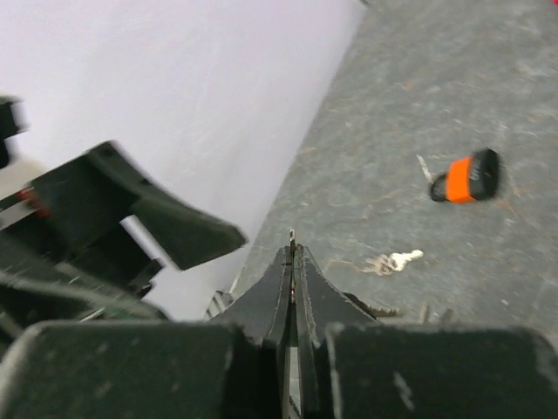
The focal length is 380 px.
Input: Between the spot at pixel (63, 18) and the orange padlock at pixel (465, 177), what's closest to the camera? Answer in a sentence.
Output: Of the orange padlock at pixel (465, 177) and the spot at pixel (63, 18), the one nearer the lens is the orange padlock at pixel (465, 177).
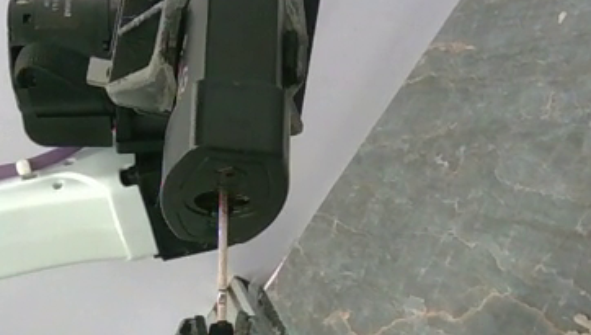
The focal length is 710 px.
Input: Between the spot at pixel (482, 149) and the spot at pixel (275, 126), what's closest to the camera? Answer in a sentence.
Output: Of the spot at pixel (275, 126) and the spot at pixel (482, 149), the one nearer the lens is the spot at pixel (275, 126).
